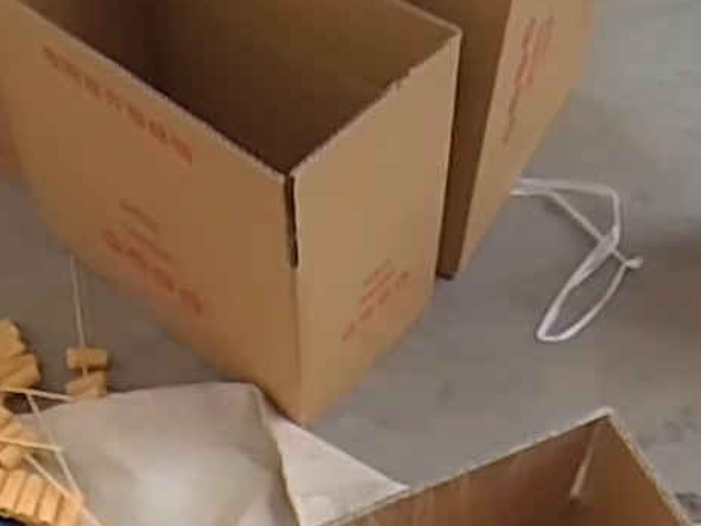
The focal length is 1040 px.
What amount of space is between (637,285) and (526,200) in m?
0.133

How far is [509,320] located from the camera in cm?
98.0

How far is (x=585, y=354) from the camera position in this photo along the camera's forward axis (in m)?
0.958

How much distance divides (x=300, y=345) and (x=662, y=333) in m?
0.365

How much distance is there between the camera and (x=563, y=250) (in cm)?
102.1

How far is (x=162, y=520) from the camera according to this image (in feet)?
2.768

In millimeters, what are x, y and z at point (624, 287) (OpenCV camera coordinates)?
(253, 23, 1015)

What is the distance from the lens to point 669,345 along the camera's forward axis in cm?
97.1

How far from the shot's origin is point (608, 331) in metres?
0.981

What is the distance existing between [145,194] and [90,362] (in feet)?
0.621

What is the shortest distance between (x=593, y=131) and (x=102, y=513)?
60.5cm

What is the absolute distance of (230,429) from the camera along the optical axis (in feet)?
2.890

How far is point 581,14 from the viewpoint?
1041 mm

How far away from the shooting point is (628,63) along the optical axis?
122.1cm

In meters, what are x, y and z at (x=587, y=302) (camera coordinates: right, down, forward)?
(0.216, 0.036, 0.994)

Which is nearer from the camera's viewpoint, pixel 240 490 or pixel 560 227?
pixel 240 490

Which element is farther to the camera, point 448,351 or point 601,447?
point 448,351

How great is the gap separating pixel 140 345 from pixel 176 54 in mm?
282

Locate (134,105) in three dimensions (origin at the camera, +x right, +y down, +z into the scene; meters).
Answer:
(-0.159, -0.116, 0.752)

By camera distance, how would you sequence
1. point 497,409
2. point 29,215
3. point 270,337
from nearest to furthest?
point 270,337 → point 497,409 → point 29,215

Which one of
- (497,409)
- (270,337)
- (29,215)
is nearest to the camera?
(270,337)

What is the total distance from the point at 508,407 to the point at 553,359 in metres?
0.073

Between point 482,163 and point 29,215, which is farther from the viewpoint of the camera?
point 29,215
